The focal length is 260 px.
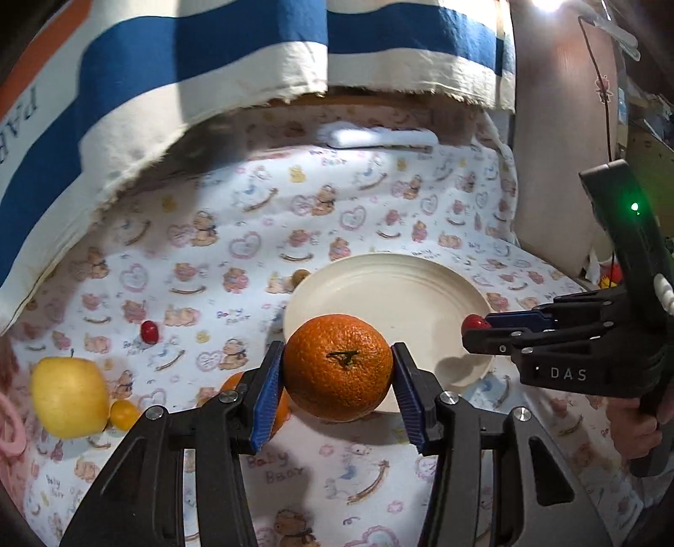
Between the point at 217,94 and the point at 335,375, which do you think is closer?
the point at 335,375

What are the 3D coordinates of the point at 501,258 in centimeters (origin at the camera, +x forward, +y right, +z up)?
(37.3, 28.3, 3.7)

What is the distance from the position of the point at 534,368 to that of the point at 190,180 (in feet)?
0.978

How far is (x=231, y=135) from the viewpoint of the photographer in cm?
22.3

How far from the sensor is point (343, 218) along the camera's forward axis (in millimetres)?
301

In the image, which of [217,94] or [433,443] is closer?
[433,443]

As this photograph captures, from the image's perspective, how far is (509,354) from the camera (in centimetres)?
13.0

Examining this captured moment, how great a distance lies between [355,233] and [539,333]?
9.72 inches

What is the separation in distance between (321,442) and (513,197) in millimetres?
471

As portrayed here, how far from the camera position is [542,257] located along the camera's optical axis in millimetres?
358

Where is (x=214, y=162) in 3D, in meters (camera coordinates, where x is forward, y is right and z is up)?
(0.225, -0.125, 0.122)

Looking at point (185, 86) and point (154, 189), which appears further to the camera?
point (154, 189)

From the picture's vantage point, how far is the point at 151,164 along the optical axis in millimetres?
121

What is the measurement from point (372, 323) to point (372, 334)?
5.30 inches

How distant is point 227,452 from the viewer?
5.2 centimetres

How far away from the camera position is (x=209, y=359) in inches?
8.58

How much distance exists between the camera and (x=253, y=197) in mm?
235

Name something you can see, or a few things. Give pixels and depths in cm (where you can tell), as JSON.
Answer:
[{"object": "blue-and-cream striped fabric", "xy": [169, 84]}, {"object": "small brown fruit", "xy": [301, 278]}, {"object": "small red fruit", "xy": [148, 331], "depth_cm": 21.9}, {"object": "cream plate", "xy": [405, 286], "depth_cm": 27.6}, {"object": "small yellow fruit", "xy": [123, 415]}, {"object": "yellow apple", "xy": [70, 396]}]
